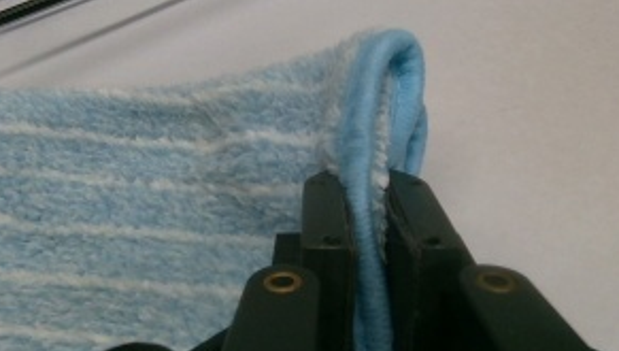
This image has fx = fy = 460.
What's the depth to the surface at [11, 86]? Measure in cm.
around 17.4 centimetres
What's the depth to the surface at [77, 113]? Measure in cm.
around 14.8 centimetres
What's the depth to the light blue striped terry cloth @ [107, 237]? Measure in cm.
around 12.7 centimetres
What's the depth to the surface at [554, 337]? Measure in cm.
around 5.7 centimetres
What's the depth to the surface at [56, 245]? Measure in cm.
around 12.3 centimetres
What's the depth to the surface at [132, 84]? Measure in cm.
around 17.8 centimetres
